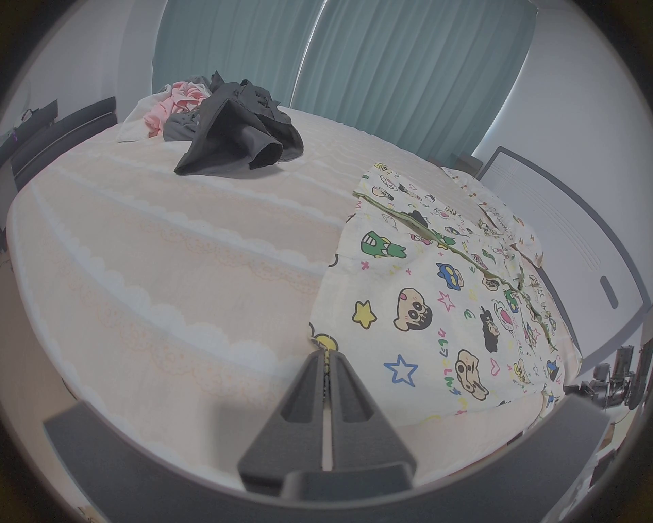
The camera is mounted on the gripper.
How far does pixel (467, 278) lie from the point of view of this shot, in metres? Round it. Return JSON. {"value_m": 0.20}
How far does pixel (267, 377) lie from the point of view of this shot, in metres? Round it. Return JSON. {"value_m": 0.08}
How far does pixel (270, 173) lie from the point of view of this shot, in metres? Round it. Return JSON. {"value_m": 0.23}
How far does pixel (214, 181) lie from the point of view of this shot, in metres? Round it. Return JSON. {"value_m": 0.18}
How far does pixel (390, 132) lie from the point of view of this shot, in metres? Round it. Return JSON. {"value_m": 1.23}
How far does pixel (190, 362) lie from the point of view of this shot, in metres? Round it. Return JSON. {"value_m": 0.07}
